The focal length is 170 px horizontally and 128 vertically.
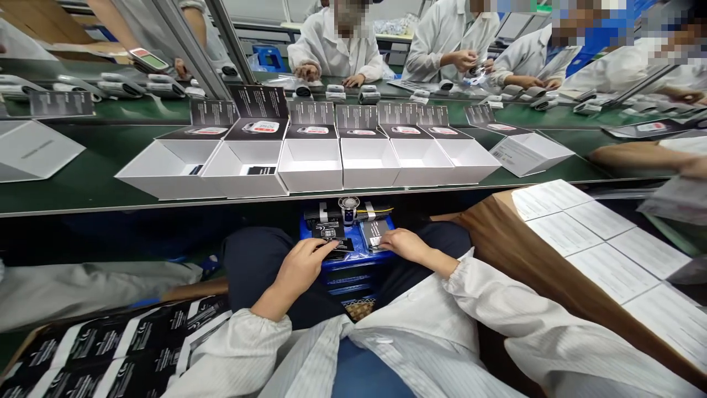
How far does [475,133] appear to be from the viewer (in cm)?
125.3

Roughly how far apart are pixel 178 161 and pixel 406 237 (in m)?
0.55

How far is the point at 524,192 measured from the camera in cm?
39.8

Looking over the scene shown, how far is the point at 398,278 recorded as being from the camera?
441 millimetres

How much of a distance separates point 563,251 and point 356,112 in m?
0.60

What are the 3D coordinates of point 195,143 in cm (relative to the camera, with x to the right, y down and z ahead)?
(-37.0, -15.8, 38.9)

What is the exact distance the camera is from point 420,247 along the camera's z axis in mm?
370

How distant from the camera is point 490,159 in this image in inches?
15.65

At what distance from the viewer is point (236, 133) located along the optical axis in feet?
1.16

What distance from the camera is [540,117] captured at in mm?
908

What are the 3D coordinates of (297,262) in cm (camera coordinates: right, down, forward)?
(-10.9, 15.6, 30.5)

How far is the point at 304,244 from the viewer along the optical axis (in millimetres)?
332

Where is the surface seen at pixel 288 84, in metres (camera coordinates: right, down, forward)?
(-0.312, -0.649, 0.758)

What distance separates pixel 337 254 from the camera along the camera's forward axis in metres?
0.46
